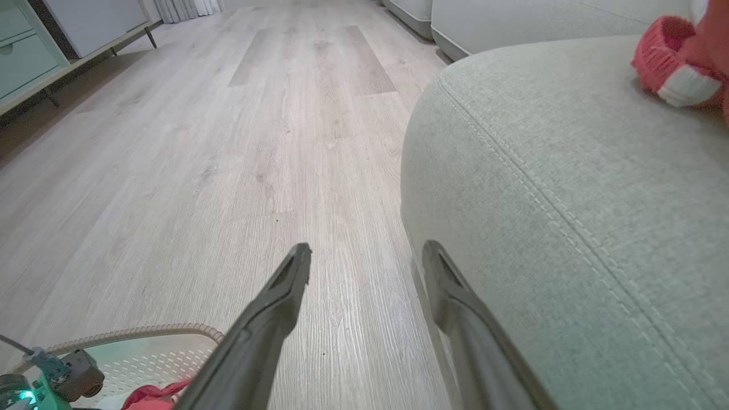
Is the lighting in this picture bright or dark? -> The scene is brightly and fairly evenly lit.
What is the direct line distance between the seat at 569,171 and the spot at 329,52? Use a full sentence. -> The vector from the seat at 569,171 to the spot at 329,52 has a length of 1.76 meters.
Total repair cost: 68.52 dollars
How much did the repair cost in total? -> The repair cost 68.52 dollars in total.
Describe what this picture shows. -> Two dark gripper fingers point into a living room with a pale sofa, a long floor, a cabinet at the far left and a basket holding some items in the lower left corner.
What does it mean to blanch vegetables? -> Boil briefly, then cool in ice water
Now determine: the seat at 569,171 or the spot at 136,187, which is farther from the camera? Use a full sentence. -> Between the seat at 569,171 and the spot at 136,187, the more distant from the lens is the spot at 136,187.
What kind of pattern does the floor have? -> Pale wood grain planks
